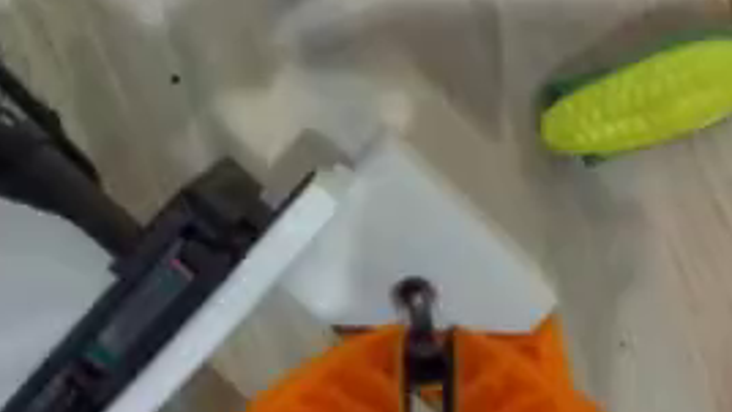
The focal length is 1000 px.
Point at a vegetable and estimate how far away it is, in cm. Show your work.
Position in the image: (659, 96)
Opposite edges: (649, 47), (684, 139)
Size in the image = sqrt((684 - 649)^2 + (139 - 47)^2) = 98 px
Real size: about 3.5 cm
Distance from the camera = focal length * real size / size in the image = 1000 * 3.5 / 98 = 35.7 cm
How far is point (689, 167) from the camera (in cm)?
39.3
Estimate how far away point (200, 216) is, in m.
0.208
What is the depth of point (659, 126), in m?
0.361
